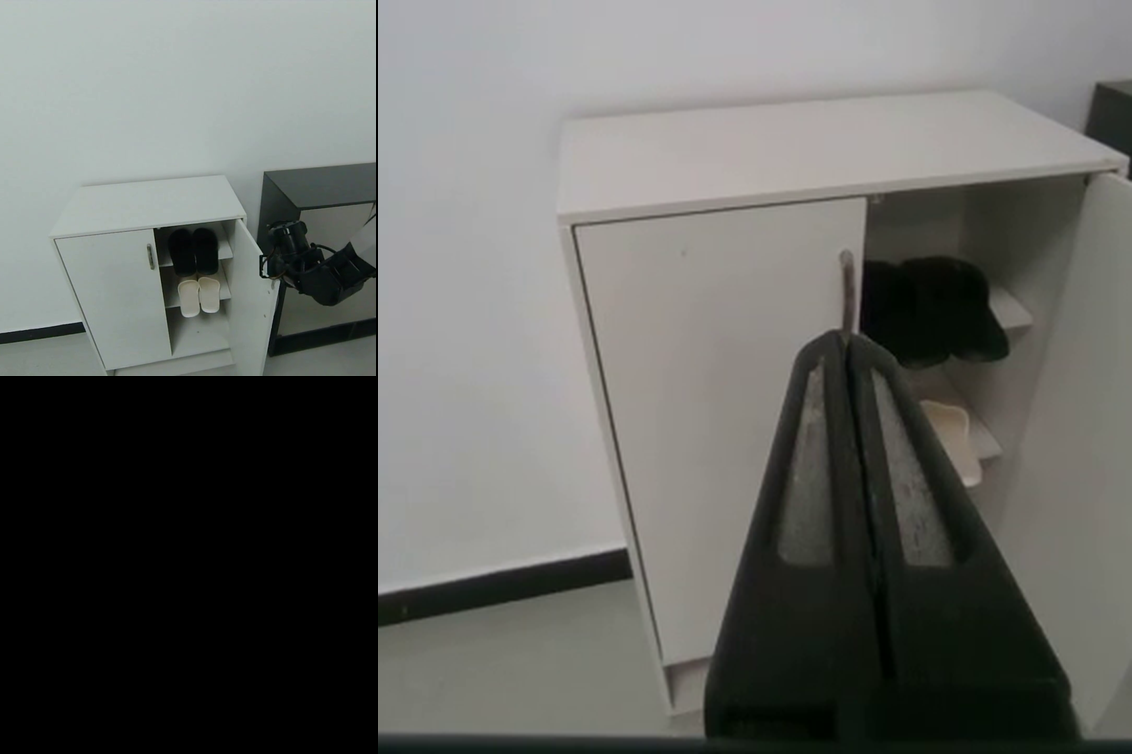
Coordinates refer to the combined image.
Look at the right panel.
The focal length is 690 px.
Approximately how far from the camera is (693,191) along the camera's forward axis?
477mm

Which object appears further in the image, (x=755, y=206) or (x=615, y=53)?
(x=615, y=53)

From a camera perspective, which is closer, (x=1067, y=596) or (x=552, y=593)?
(x=1067, y=596)

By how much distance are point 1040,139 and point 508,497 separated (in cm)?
74.7

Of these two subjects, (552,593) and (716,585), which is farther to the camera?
(552,593)

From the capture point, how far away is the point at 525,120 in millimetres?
663

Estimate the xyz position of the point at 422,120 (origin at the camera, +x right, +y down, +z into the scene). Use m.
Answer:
(-0.301, -0.234, 0.648)

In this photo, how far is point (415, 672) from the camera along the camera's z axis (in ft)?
3.095

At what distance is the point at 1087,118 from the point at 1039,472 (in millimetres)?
406

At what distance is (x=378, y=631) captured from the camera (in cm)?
99.2

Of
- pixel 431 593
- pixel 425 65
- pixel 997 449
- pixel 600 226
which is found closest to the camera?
pixel 600 226

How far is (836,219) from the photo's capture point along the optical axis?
50.4 cm

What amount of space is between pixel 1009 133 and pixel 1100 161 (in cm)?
8.5

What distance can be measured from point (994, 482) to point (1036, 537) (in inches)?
3.61

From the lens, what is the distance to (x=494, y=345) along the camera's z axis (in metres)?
0.785

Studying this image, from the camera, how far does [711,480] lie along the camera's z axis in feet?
2.038

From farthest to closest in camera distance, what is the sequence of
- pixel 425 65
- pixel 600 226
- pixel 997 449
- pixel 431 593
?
1. pixel 431 593
2. pixel 997 449
3. pixel 425 65
4. pixel 600 226

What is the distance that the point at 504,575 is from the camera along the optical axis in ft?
3.230

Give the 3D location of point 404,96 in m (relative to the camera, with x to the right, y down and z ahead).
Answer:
(-0.311, -0.249, 0.634)

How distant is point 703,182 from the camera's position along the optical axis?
493mm

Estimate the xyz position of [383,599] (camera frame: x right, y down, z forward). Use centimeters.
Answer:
(-50.6, 30.5, 96.8)

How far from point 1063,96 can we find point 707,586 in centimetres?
65.5

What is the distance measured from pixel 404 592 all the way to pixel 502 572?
0.423 ft
